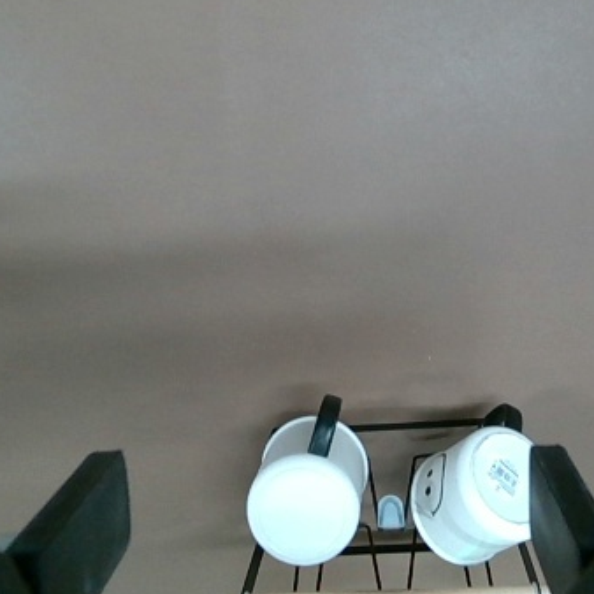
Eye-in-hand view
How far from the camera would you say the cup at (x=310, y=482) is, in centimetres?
Estimated at 51.1 centimetres.
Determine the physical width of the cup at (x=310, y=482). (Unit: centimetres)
roughly 8.0 centimetres
